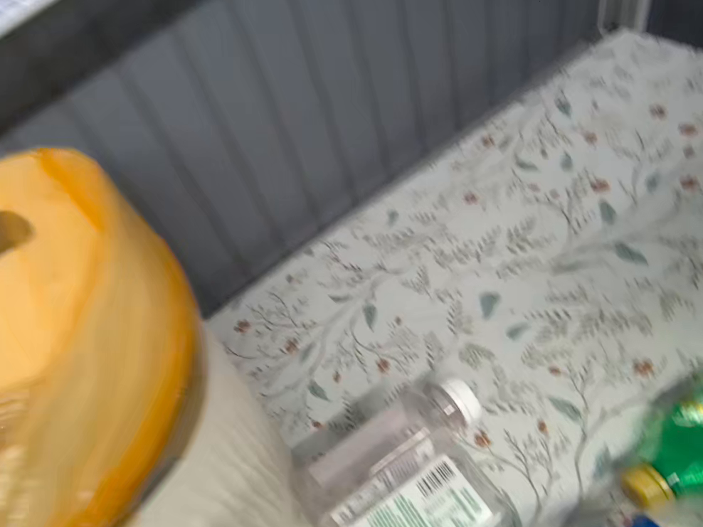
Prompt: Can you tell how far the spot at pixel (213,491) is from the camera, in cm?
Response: The spot at pixel (213,491) sits about 24.2 cm away.

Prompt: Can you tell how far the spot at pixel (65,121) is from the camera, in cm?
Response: The spot at pixel (65,121) sits about 42.3 cm away.

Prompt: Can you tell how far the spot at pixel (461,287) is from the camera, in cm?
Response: The spot at pixel (461,287) sits about 50.2 cm away.

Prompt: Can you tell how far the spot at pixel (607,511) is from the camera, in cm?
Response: The spot at pixel (607,511) sits about 34.7 cm away.

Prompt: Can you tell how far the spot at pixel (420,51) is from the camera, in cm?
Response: The spot at pixel (420,51) sits about 59.0 cm away.

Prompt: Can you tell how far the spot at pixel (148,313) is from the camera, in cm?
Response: The spot at pixel (148,313) sits about 19.5 cm away.

